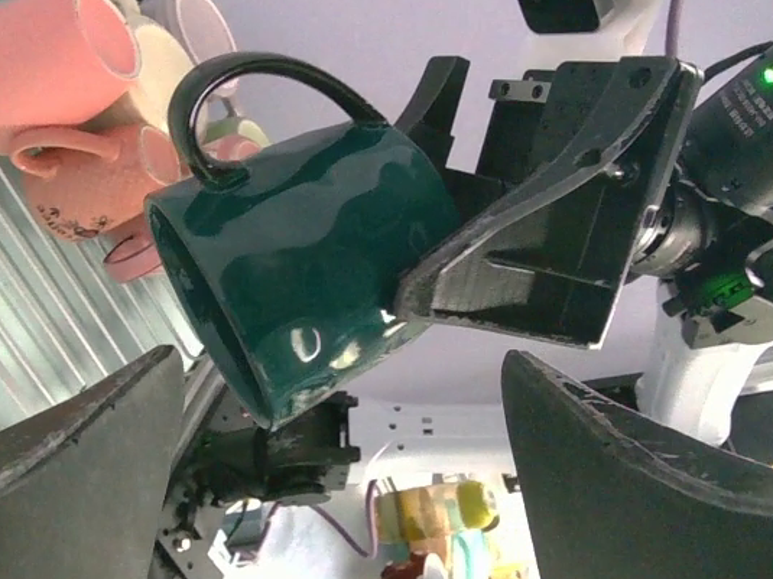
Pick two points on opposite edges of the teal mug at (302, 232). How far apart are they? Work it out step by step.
Actual size ~ 10.3 cm
Opposite edges: (194, 68), (384, 356)
Apparent size = sqrt((384 - 194)**2 + (356 - 68)**2) = 345 px
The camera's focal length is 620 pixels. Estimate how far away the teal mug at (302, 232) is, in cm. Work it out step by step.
Depth = focal length * actual size / apparent size = 620 * 10.3 / 345 = 18.5 cm
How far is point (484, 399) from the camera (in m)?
0.868
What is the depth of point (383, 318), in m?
0.195
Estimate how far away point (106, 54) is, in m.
0.362
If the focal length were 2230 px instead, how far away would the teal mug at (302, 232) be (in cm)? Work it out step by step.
Depth = focal length * actual size / apparent size = 2230 * 10.3 / 345 = 66.6 cm
